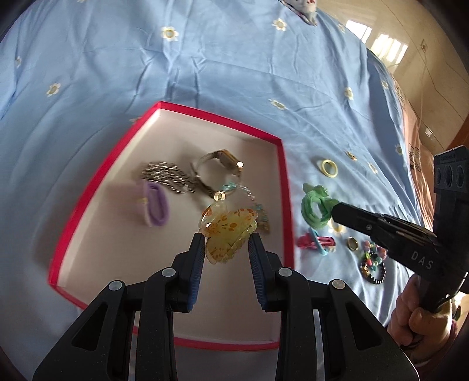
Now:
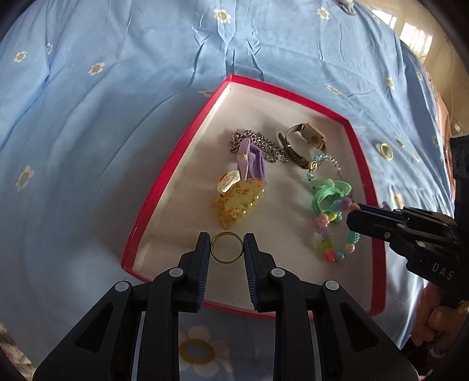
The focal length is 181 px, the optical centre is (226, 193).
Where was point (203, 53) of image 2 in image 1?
[147, 74]
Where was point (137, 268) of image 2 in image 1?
[63, 286]
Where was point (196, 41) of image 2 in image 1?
[142, 61]
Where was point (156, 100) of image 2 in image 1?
[92, 130]
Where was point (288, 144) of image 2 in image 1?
[196, 174]
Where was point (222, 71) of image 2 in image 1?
[162, 93]
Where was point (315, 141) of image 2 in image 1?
[231, 168]
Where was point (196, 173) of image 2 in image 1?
[108, 207]
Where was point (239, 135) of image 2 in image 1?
[151, 168]
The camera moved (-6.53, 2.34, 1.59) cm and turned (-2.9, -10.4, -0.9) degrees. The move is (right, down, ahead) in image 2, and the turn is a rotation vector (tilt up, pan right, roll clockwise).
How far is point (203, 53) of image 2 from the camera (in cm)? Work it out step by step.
Same point in image 1: (147, 74)
Lens distortion: too large to triangulate
Estimated depth ≈ 31.6 cm
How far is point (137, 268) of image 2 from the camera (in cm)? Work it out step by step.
Same point in image 1: (63, 286)
Lens distortion: too large to triangulate
Estimated depth ≈ 10.7 cm
